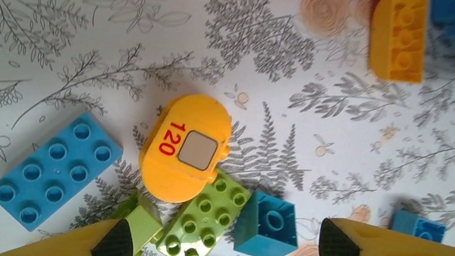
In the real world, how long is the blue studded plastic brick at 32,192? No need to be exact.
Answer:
Roughly 0.06 meters.
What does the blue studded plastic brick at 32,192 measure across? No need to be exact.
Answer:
Roughly 0.03 meters.
